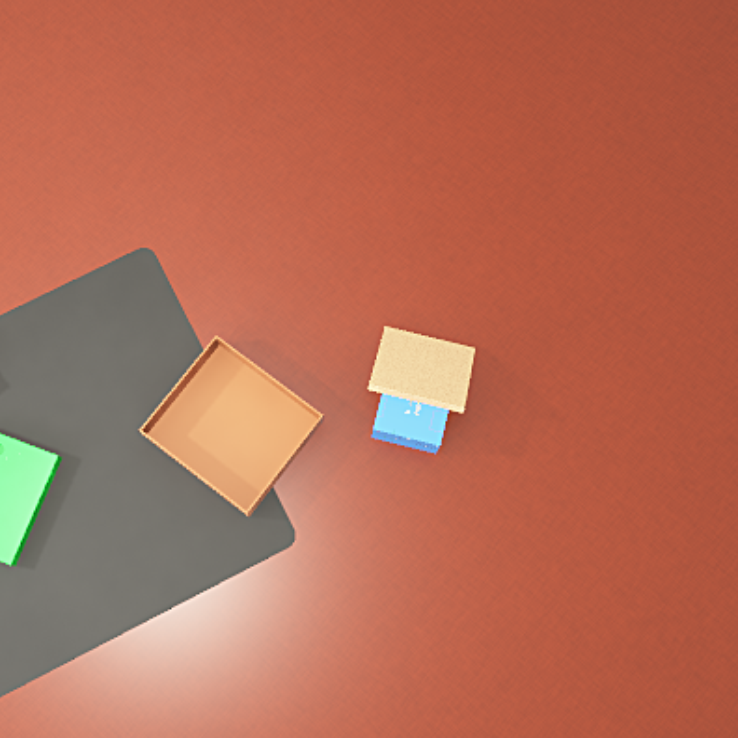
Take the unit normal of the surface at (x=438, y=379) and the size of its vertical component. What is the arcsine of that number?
56°

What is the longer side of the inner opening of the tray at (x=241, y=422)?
4.4 in

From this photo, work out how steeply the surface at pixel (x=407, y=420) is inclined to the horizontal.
0°

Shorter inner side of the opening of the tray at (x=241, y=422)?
3.9 in

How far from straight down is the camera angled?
13°

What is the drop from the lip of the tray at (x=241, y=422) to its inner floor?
1.0 in

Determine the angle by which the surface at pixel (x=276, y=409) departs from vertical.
90°

